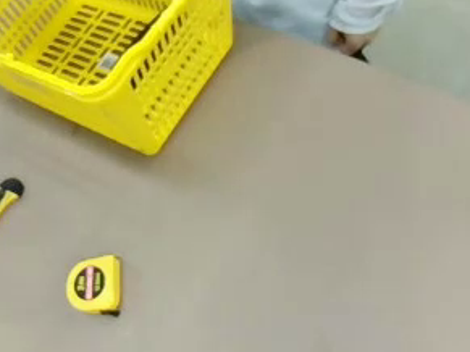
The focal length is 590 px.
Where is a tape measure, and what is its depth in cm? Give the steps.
Location: (94, 284)
Opposite edges: (94, 257), (94, 314)
Apparent span = 314 − 257 = 57 px
Actual span ≈ 6.2 cm
Depth = focal length × actual span / apparent span = 590 × 6.2 / 57 = 64.2 cm
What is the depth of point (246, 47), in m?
0.726
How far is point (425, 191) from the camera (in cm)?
59.2
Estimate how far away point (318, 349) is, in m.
0.556
